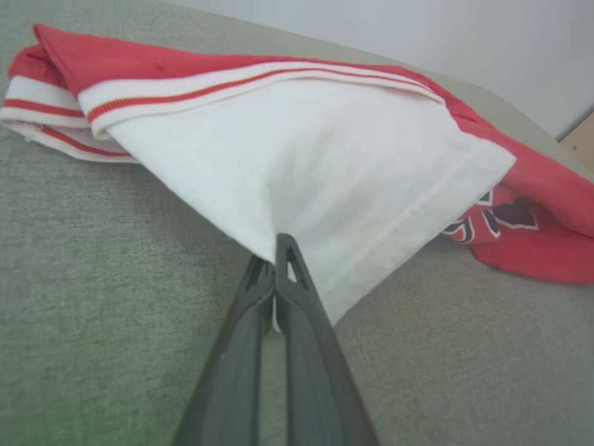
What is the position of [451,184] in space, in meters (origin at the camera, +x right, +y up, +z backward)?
(0.069, 0.017, -0.140)

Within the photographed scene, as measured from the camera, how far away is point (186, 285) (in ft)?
0.359

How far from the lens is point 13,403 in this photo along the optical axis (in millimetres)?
71

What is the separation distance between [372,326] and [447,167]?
8.1 cm

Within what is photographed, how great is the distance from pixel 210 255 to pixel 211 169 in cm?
3.6

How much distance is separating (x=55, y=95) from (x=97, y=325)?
9.3 centimetres

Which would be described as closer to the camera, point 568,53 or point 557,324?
point 557,324

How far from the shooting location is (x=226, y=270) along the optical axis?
0.393 ft

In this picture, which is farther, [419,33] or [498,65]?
[498,65]

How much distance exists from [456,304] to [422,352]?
43 mm

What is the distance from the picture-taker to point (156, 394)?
0.088m

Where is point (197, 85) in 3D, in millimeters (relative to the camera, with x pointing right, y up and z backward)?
(-40, 55, -118)

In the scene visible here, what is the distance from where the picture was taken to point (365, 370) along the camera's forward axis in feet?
0.409

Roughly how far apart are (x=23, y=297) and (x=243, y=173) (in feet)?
0.274

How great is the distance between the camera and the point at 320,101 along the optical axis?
0.136 meters

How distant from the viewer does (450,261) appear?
0.619 ft

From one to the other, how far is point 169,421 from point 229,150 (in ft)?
0.312

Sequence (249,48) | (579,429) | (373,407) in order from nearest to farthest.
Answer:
1. (373,407)
2. (579,429)
3. (249,48)

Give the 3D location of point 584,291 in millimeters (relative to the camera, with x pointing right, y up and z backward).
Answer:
(234, -56, -249)

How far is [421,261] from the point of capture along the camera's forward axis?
0.577 feet

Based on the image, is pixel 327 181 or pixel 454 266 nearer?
pixel 327 181

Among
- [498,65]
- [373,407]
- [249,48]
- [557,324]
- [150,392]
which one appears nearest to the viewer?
[150,392]

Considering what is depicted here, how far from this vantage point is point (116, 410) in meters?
0.081
